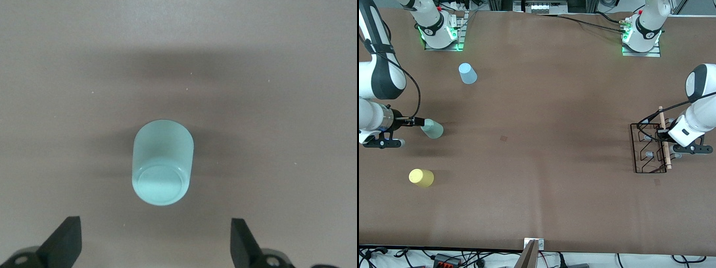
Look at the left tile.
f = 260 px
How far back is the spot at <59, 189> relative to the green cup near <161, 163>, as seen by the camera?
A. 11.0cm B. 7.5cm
A
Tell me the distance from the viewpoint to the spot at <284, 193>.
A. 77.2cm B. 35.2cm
B
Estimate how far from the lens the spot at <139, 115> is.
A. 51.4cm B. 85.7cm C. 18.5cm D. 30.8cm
D
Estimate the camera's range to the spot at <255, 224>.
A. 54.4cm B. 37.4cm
B
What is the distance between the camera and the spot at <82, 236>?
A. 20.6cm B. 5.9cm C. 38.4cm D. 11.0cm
C
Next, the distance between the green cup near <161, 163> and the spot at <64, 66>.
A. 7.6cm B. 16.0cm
B
